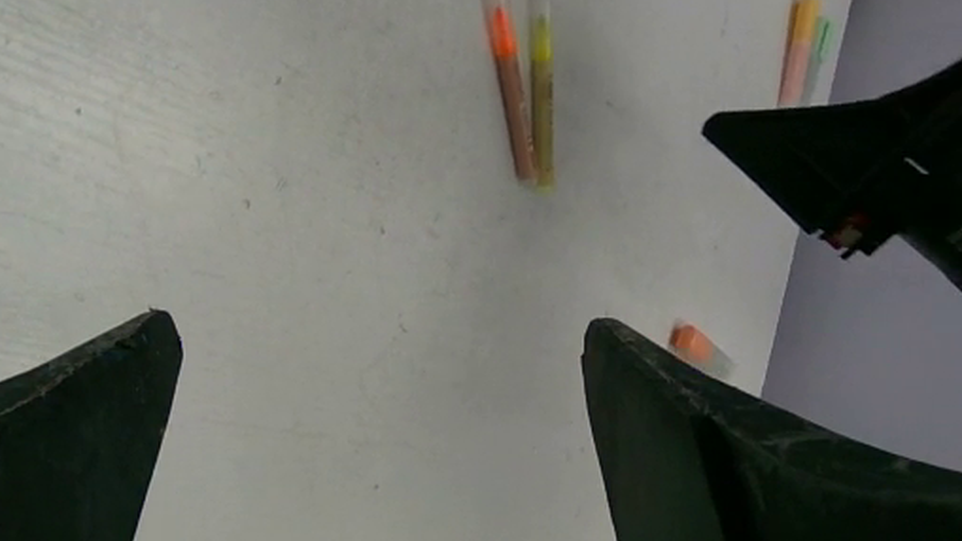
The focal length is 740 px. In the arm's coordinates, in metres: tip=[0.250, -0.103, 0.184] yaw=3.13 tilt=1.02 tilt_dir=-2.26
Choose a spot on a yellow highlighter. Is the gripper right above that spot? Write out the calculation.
Yellow highlighter: at (537, 4)
Going straight down, the gripper lands at: (54, 242)
Error right in the picture: about 0.283 m
Error up in the picture: about 0.115 m
Picture right, in the arm's axes = (cos(yaw), sin(yaw)) = (cos(3.13), sin(3.13)) = (-1.000, 0.012)
Picture up, in the arm's axes = (-sin(yaw), cos(yaw)) = (-0.012, -1.000)
Move = error right * picture right + error up * picture up = 0.283 * (-1.000, 0.012) + 0.115 * (-0.012, -1.000) = (-0.284, -0.112) m
Target = tip + move = (0.250, -0.103) + (-0.284, -0.112) = (-0.034, -0.215) m
Length of the move = sqrt((-0.284)^2 + (-0.112)^2) = 0.305 m
Lined up (within 0.02 m)? 0.305 >= 0.02, so no
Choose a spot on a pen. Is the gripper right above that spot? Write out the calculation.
Pen: at (503, 42)
Going straight down, the gripper lands at: (54, 242)
Error right in the picture: about 0.245 m
Error up in the picture: about 0.090 m
Picture right, in the arm's axes = (cos(yaw), sin(yaw)) = (cos(3.13), sin(3.13)) = (-1.000, 0.012)
Picture up, in the arm's axes = (-sin(yaw), cos(yaw)) = (-0.012, -1.000)
Move = error right * picture right + error up * picture up = 0.245 * (-1.000, 0.012) + 0.090 * (-0.012, -1.000) = (-0.246, -0.087) m
Target = tip + move = (0.250, -0.103) + (-0.246, -0.087) = (0.004, -0.190) m
Length of the move = sqrt((-0.246)^2 + (-0.087)^2) = 0.261 m
Lined up (within 0.02 m)? 0.261 >= 0.02, so no
